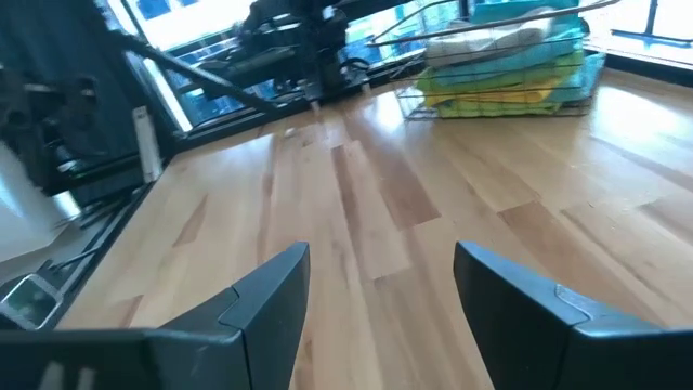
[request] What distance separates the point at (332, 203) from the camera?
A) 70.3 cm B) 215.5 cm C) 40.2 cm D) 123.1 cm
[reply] C
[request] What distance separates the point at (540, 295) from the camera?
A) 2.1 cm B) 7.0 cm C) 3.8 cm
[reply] B
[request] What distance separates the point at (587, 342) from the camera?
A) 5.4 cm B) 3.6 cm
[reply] A
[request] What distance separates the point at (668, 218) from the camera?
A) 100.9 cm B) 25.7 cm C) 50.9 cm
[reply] B
